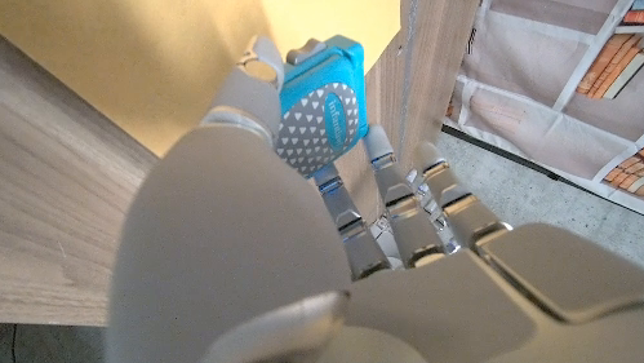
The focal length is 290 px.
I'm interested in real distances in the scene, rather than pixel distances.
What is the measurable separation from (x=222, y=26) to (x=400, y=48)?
29.6cm

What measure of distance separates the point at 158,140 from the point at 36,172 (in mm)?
64

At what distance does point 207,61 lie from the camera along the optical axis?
0.649 feet

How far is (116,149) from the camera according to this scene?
0.178 m

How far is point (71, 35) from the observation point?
138 millimetres

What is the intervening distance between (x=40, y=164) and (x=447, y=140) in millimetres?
1028

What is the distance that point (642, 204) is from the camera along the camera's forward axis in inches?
27.27

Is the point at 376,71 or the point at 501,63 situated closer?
the point at 376,71

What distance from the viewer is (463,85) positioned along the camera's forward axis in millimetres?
774

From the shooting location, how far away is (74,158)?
162 mm

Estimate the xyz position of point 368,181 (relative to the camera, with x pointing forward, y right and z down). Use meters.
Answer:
(0.610, 0.098, 0.001)

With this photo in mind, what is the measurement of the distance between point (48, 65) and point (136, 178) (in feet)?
0.257

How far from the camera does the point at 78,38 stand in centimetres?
14.0

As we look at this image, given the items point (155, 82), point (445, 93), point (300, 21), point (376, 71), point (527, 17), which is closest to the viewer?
point (155, 82)

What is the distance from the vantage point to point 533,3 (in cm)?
54.0

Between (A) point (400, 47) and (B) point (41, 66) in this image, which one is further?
(A) point (400, 47)

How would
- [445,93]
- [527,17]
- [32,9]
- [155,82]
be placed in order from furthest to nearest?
[445,93] → [527,17] → [155,82] → [32,9]

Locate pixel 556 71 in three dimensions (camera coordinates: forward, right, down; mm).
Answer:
(598, 475, -202)

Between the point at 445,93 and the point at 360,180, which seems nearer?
the point at 360,180

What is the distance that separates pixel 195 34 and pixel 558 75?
2.323 feet

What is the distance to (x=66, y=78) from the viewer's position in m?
0.144

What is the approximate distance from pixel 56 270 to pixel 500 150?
982 millimetres

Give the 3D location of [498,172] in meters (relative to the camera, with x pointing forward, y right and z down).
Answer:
(0.919, 0.560, -0.024)
